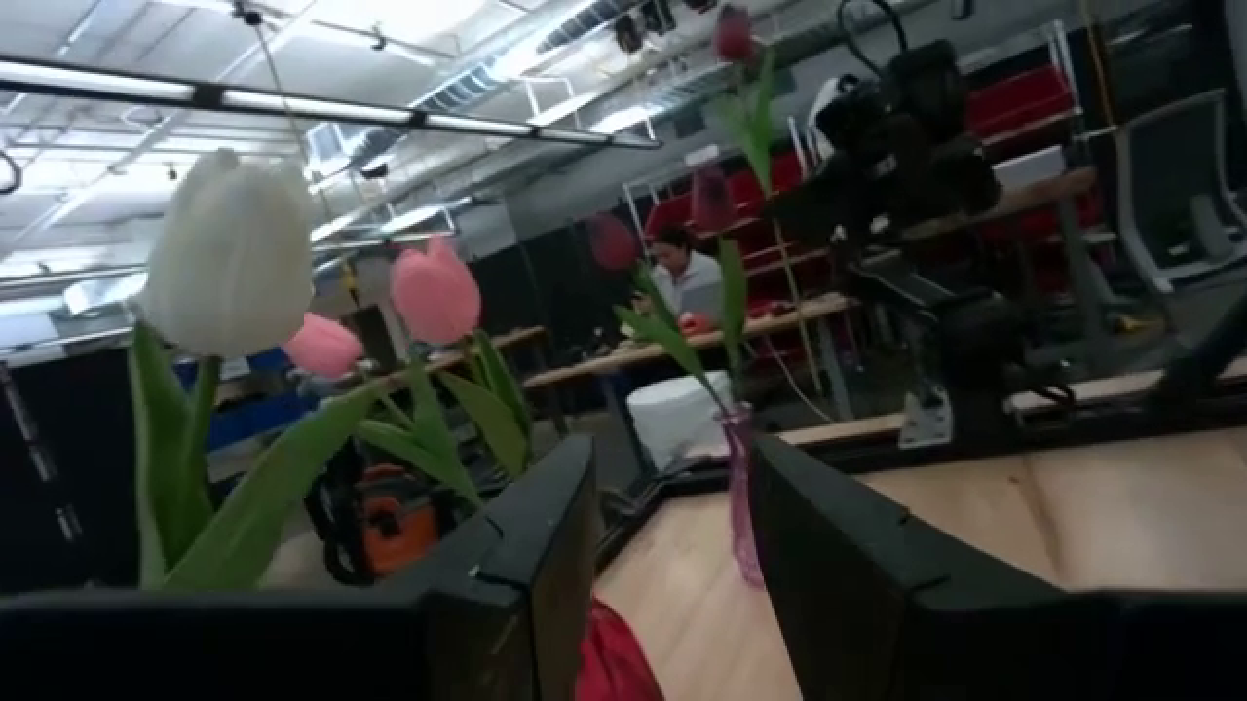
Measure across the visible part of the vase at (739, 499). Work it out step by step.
Actual size ≈ 14.7 cm
Edges: (734, 408), (745, 578)
Size in the image = √((745 − 734)² + (578 − 408)²) = 170 px
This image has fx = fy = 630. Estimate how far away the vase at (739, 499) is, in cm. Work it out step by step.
Distance from the camera = focal length × actual size ÷ size in the image = 630 × 14.7 ÷ 170 = 54.5 cm
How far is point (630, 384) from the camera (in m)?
3.49
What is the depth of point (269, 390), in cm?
475.5
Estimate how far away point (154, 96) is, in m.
2.61
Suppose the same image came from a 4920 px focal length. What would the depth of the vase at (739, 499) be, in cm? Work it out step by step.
Distance from the camera = focal length × actual size ÷ size in the image = 4920 × 14.7 ÷ 170 = 425.4 cm
